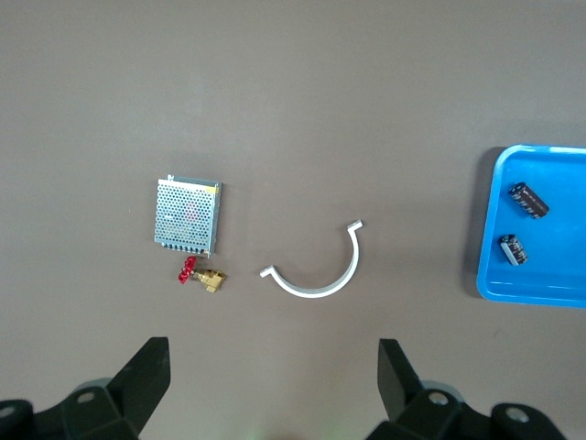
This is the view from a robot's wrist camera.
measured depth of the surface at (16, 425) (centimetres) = 9
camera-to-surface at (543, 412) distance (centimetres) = 66
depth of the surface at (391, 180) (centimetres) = 61
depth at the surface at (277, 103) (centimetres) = 60
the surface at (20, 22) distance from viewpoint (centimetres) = 60
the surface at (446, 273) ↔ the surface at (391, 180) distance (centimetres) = 20
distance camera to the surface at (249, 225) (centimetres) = 64
